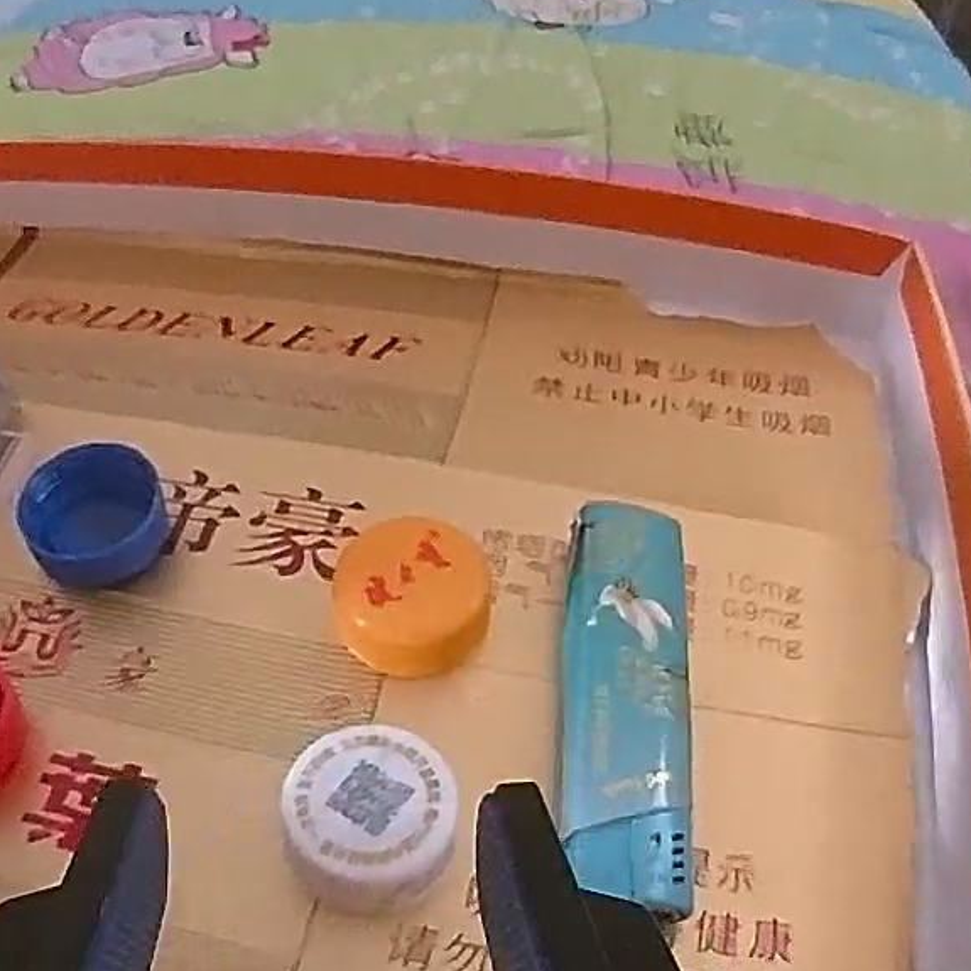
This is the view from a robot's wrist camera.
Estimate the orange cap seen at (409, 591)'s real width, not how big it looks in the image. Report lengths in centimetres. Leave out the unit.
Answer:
2.9
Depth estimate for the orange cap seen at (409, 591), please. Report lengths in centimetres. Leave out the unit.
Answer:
18.9
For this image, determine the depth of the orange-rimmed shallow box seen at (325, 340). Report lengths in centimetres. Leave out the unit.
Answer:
26.4
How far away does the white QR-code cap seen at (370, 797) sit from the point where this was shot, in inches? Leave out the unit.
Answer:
6.4
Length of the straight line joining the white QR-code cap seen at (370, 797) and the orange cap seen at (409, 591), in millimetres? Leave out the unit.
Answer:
41
